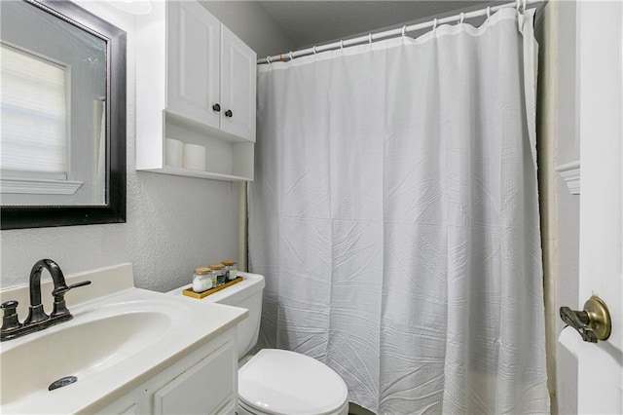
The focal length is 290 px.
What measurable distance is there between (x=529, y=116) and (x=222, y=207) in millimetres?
1487

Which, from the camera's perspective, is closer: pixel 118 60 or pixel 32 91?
pixel 32 91

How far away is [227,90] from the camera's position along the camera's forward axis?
132 centimetres

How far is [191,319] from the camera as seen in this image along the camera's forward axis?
2.66 ft

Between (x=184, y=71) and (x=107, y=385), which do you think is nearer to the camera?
(x=107, y=385)

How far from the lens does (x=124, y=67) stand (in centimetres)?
104

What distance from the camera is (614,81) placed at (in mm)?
454

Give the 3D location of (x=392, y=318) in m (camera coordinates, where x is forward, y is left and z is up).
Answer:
(1.41, -0.39, -0.53)

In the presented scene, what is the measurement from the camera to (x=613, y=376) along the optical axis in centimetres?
46

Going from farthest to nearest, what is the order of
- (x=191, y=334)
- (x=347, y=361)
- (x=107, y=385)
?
(x=347, y=361), (x=191, y=334), (x=107, y=385)

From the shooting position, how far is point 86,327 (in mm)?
810

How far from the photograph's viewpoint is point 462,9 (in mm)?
1859

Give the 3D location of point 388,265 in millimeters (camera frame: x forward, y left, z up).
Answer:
(1430, -378, -283)

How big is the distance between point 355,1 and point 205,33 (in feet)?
3.55

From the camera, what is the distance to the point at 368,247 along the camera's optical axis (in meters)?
1.47

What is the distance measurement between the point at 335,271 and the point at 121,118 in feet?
3.75

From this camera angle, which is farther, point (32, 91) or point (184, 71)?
point (184, 71)

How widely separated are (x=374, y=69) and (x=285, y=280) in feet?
3.96

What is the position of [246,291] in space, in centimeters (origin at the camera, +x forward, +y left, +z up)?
(129, 29, -37)

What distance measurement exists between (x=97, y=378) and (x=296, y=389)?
77 centimetres

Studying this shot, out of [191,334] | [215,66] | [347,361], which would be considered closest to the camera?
[191,334]

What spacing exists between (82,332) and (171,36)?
38.9 inches

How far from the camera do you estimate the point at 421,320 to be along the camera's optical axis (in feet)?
4.47
